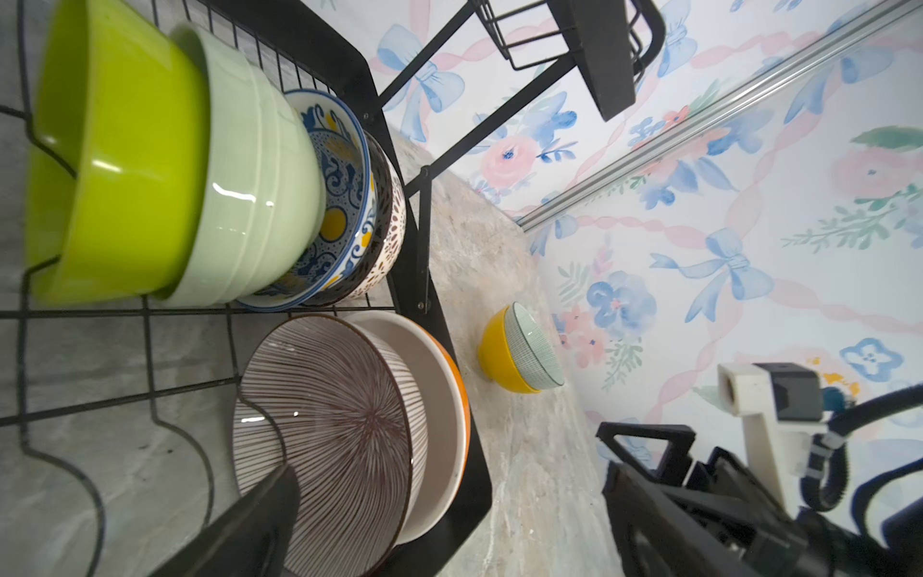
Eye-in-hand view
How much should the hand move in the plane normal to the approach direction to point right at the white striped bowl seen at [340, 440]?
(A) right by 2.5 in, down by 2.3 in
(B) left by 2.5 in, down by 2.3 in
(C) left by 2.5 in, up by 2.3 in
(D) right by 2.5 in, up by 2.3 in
B
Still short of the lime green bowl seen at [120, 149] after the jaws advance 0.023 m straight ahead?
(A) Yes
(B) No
A
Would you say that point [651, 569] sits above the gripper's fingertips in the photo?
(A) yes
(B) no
B
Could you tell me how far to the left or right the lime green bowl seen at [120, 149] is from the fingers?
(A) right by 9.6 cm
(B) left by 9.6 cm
B
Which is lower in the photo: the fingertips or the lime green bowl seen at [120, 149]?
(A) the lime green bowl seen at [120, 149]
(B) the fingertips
B
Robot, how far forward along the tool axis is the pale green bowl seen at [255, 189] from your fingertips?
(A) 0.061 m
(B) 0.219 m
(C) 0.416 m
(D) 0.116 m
A
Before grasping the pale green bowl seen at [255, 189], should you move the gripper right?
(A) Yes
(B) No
B
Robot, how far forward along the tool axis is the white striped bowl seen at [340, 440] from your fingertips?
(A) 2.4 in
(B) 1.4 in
A
